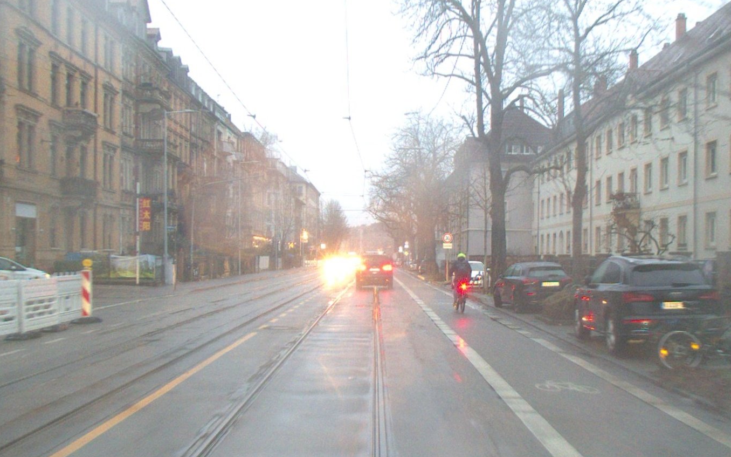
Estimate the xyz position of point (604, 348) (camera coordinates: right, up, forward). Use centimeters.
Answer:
(446, -214, 1607)

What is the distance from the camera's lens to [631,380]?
40.5ft

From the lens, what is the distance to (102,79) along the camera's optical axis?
54.5 meters

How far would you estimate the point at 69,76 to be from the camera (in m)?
49.2

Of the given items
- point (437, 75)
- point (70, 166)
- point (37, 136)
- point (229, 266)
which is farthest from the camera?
point (229, 266)

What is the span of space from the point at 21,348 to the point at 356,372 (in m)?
7.67

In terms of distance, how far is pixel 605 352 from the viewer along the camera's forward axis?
15567mm

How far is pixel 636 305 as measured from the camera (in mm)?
14402

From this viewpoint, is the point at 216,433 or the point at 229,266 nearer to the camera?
the point at 216,433

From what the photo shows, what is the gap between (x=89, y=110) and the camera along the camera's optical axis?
52.5 metres

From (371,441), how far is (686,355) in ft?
22.7

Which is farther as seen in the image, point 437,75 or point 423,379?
point 437,75

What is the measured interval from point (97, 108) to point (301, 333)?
1565 inches

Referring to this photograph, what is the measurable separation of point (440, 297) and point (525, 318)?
3270cm

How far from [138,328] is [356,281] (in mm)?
21758

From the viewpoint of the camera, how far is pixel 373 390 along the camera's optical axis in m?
10.3

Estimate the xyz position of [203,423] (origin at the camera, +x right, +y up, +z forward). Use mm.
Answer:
(-1543, -1769, 8320)

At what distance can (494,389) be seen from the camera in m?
10.6

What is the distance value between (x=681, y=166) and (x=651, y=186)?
17.9 ft

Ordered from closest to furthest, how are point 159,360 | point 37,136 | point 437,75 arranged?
1. point 159,360
2. point 437,75
3. point 37,136

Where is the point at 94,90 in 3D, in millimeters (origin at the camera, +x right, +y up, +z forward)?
(-16331, 7911, 53400)

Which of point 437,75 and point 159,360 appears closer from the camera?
point 159,360

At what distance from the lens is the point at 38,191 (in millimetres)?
43736
